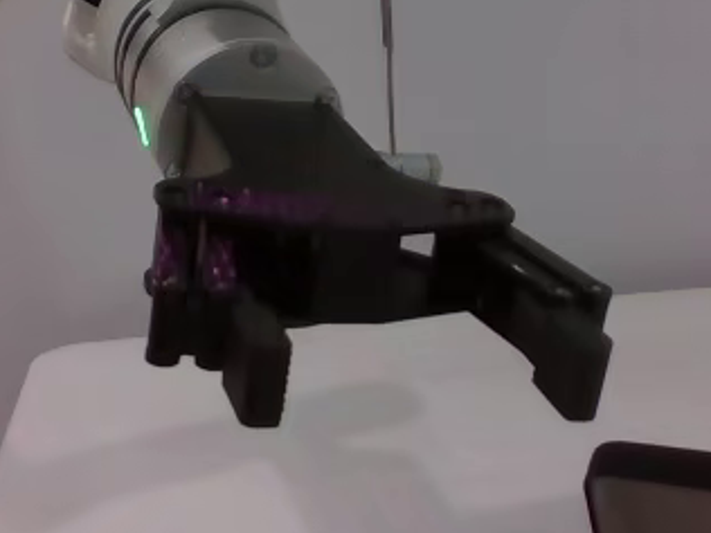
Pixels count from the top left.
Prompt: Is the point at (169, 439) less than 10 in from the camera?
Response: No

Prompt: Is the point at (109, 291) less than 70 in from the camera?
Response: Yes

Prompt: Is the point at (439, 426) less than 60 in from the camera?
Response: Yes

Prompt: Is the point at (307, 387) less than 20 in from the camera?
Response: No

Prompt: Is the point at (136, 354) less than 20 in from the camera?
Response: No

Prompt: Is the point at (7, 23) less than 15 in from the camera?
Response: No

